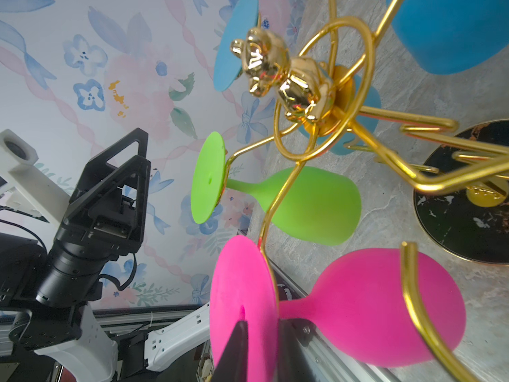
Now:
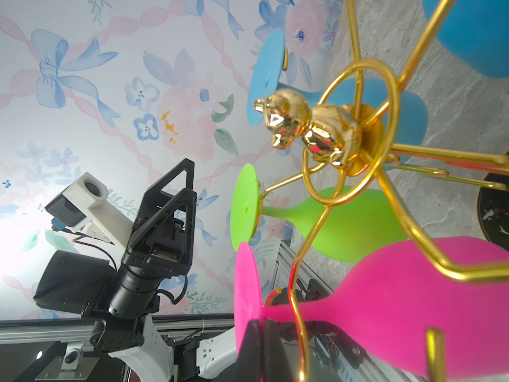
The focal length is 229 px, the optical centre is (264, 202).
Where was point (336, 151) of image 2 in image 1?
[312, 104]
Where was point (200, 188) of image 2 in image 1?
[153, 169]
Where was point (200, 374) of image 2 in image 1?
[149, 367]
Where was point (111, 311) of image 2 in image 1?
[39, 298]
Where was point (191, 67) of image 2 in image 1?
[147, 35]
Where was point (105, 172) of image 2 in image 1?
[33, 140]
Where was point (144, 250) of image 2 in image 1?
[85, 222]
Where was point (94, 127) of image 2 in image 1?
[20, 87]
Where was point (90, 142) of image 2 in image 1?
[13, 104]
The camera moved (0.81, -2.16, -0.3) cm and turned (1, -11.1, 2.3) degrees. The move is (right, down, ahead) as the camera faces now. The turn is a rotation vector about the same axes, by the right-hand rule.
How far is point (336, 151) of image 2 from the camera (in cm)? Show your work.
Match in image 1: (312, 104)
Lens distortion: small, but non-square pixels can throw off triangulation
Depth by eye ≈ 10.7 cm
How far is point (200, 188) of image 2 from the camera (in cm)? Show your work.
Match in image 1: (153, 169)
Lens distortion: small
Corrected for the turn = (153, 169) rotated by (-1, 11.1, -2.3) degrees = (203, 179)
Shift in y = 179 - 188 = -9 px, too small to triangulate
Depth by eye ≈ 64.8 cm
